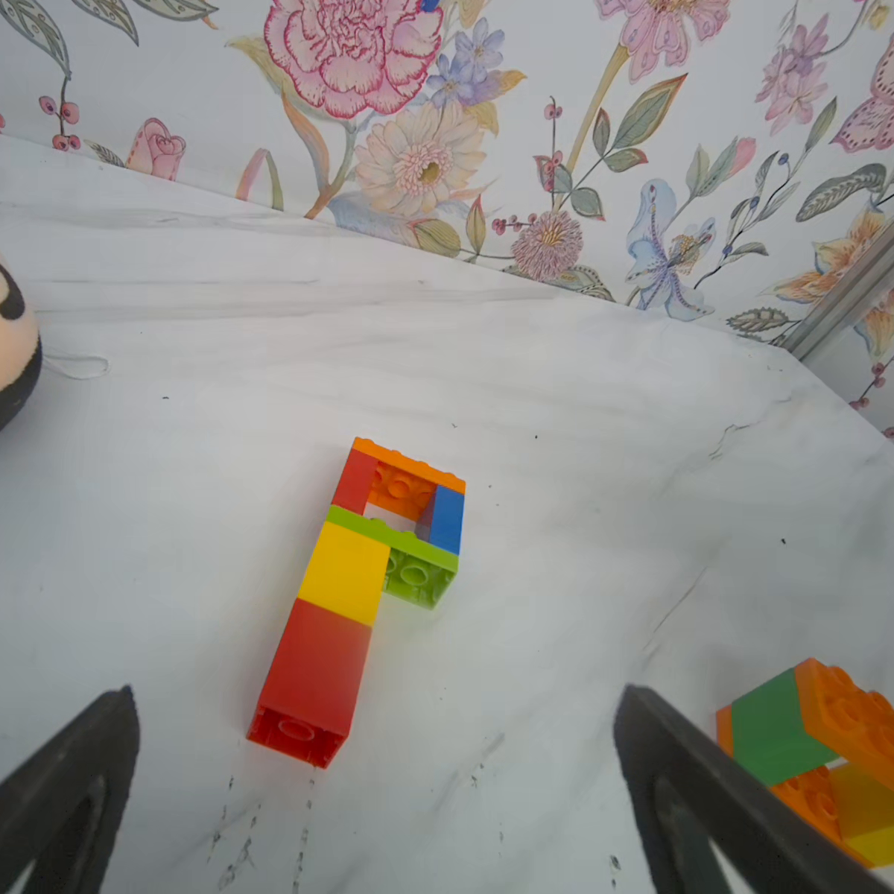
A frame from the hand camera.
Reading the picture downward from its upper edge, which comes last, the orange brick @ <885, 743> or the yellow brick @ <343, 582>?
the orange brick
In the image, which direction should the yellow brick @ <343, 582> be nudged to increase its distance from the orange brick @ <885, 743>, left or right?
left
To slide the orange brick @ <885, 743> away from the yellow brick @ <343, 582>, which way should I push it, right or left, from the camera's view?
right
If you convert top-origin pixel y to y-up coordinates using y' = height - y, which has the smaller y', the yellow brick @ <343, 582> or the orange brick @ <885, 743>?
the orange brick
